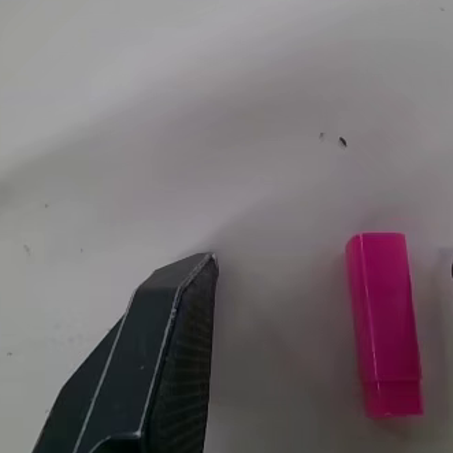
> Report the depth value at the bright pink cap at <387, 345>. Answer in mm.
97 millimetres.
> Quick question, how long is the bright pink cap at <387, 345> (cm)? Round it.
3 centimetres.
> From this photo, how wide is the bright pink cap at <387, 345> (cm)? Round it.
1 centimetre.
